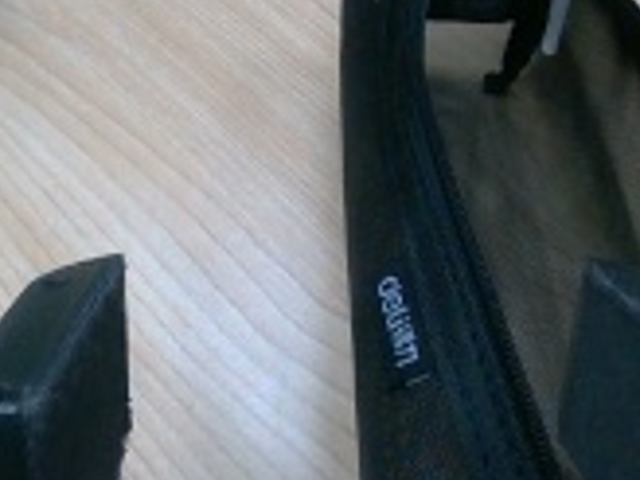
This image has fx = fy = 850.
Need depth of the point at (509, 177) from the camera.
26.7 centimetres
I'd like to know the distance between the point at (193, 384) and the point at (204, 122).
10.0 centimetres
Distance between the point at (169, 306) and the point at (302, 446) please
5.5 centimetres
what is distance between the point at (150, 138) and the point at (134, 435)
10.6 centimetres
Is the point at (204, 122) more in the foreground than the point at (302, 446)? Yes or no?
no
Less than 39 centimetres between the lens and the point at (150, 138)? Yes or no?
yes
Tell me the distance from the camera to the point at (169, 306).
22.9 centimetres
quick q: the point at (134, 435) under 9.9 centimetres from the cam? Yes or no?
no
